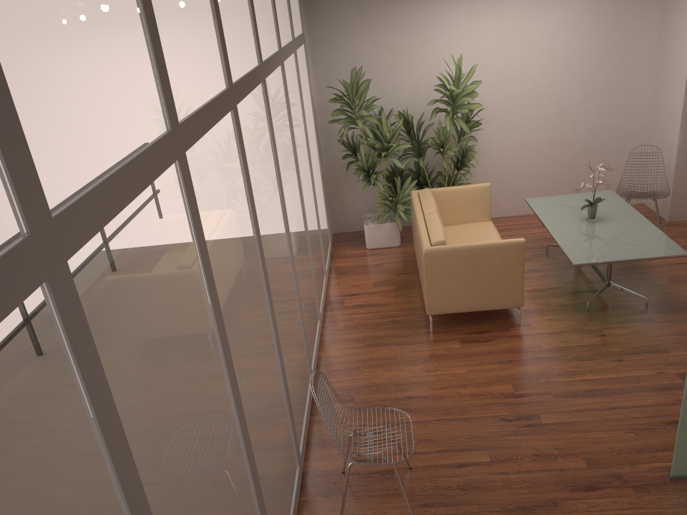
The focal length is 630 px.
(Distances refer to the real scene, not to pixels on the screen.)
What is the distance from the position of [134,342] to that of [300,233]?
356 cm

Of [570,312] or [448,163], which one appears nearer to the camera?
[570,312]

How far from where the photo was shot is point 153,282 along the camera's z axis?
1879 mm

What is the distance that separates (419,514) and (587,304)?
9.59 ft

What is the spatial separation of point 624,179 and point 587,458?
503cm

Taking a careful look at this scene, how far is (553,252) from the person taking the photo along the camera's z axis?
706 cm

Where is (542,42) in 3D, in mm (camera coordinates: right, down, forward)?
(2259, -2432, 7493)

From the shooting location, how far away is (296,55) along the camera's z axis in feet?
19.9

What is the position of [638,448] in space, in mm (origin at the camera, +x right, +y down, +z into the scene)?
(1903, 1233, 4013)

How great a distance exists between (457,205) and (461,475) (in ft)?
12.0

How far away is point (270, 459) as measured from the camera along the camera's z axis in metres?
3.22

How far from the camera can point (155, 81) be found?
2104mm

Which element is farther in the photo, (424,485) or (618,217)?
(618,217)

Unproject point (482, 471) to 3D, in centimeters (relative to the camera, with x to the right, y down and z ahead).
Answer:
(89, 137, 397)

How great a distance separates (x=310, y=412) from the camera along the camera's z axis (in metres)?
4.77

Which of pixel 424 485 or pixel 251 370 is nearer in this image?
pixel 251 370

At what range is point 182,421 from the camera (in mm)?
1982

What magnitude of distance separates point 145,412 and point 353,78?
5.95 m

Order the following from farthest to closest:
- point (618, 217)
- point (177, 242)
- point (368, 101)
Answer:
1. point (368, 101)
2. point (618, 217)
3. point (177, 242)

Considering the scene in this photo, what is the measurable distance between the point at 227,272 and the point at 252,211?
0.70 m

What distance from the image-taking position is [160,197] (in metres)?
2.02

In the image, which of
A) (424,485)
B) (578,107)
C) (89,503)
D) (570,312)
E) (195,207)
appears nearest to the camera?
(89,503)

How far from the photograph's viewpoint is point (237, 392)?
8.79 feet
